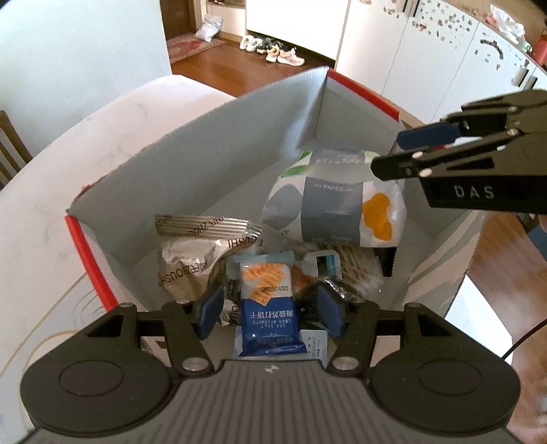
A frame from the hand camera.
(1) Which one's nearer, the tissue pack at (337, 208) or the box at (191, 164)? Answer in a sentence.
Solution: Looking at the tissue pack at (337, 208) and the box at (191, 164), what sits nearer the lens is the tissue pack.
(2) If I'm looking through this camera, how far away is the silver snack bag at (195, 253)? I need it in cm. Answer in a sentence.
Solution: The depth of the silver snack bag at (195, 253) is 17.4 centimeters.
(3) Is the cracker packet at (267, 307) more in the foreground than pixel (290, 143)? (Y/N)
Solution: Y
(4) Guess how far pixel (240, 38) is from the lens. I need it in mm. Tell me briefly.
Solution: In camera coordinates, pixel (240, 38) has a depth of 2011 millimeters.
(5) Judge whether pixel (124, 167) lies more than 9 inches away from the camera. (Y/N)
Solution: N
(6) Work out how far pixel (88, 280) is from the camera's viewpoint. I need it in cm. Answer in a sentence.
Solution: Relative to the camera, pixel (88, 280) sits at a depth of 22.4 centimeters.
